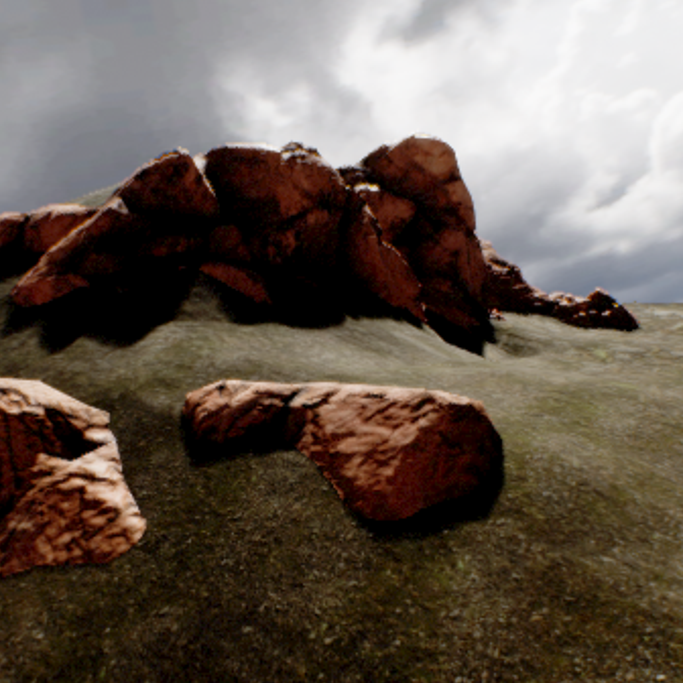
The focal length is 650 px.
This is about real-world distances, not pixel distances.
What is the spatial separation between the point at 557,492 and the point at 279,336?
7481 millimetres

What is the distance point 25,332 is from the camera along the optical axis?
48.3 ft

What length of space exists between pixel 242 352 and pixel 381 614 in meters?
7.27

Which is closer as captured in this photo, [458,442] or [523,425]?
[458,442]

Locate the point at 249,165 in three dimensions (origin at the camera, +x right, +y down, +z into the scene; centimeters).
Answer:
(-274, -495, 1957)

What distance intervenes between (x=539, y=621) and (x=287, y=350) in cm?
826

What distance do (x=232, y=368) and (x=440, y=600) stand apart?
6.69 metres

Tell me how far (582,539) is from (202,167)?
15451 millimetres

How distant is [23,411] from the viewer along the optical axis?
33.4 ft

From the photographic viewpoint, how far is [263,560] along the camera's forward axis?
25.4 ft

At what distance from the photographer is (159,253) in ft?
55.5

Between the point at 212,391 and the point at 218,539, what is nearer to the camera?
the point at 218,539

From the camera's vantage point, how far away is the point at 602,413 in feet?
39.0

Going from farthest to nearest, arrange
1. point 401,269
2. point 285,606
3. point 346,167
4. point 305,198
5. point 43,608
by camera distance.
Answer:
point 346,167
point 401,269
point 305,198
point 43,608
point 285,606

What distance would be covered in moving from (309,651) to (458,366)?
9.19 m

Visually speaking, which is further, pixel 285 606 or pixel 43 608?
pixel 43 608

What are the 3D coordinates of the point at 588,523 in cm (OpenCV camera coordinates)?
(307, 231, 809)

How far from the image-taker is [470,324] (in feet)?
82.5

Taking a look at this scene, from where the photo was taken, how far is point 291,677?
6.31 meters

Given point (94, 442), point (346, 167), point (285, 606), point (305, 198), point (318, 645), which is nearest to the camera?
point (318, 645)

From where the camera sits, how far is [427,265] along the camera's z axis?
91.9 ft

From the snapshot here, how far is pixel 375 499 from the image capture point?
8263 millimetres

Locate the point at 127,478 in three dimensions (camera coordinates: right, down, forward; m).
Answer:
(-3.32, 2.13, 9.64)
